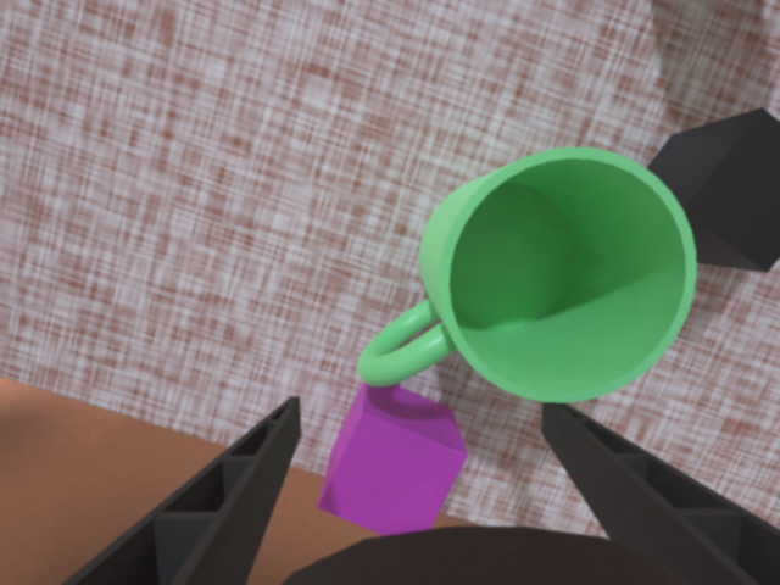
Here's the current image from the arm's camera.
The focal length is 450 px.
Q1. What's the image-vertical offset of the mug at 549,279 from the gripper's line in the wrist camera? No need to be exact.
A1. 4 cm up

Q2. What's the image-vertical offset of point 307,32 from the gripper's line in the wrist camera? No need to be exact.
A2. 14 cm up

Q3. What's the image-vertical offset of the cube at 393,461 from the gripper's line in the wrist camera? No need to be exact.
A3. 3 cm down

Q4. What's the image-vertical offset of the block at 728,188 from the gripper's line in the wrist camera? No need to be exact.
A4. 7 cm up

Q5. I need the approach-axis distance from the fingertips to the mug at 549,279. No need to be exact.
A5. 7 cm

